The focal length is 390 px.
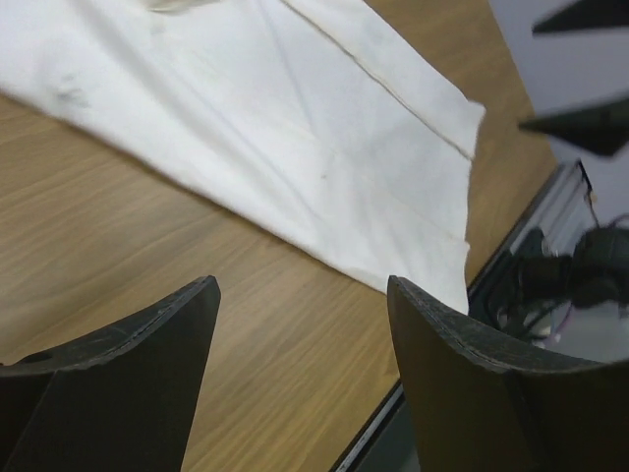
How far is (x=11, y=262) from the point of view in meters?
0.219

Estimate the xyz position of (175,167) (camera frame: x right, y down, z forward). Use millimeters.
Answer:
(-101, -52, 272)

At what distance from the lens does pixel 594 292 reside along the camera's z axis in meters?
0.429

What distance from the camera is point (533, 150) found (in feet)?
2.042

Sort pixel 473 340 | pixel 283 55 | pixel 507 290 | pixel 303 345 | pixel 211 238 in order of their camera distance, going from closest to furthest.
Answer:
pixel 473 340, pixel 211 238, pixel 303 345, pixel 283 55, pixel 507 290

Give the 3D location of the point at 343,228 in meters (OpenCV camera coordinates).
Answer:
(0.025, -0.012, 0.363)

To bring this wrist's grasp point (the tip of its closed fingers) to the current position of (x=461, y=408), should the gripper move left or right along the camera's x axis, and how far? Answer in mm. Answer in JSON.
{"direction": "right", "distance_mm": 35}

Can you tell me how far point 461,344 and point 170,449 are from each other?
0.083 metres

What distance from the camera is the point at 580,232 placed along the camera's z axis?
2.214 ft

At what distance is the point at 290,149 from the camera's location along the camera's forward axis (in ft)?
1.105

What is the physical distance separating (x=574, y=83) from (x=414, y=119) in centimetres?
38.6

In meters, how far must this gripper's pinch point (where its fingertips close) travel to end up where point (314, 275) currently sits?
0.190

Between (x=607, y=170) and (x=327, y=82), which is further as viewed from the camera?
(x=607, y=170)

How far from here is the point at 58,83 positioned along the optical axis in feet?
0.782

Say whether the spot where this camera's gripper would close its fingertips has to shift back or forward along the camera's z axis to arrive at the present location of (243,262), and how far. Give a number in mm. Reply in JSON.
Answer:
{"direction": "forward", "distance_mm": 153}

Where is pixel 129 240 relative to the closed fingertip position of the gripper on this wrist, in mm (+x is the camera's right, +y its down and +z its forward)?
(-120, -17, 108)

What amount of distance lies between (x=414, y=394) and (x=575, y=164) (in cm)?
76.8

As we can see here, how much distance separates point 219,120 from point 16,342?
0.635 ft

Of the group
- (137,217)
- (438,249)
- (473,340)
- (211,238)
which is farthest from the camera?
(438,249)

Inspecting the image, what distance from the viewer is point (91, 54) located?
0.829 feet

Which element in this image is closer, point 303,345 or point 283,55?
point 303,345

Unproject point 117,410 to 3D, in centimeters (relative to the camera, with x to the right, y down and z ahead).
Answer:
(-4.1, 3.4, 7.8)

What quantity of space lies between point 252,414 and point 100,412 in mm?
236

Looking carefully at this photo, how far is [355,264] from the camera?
0.365 meters

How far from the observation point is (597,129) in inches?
12.17

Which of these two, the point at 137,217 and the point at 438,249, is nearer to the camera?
the point at 137,217

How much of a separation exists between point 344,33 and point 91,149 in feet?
0.921
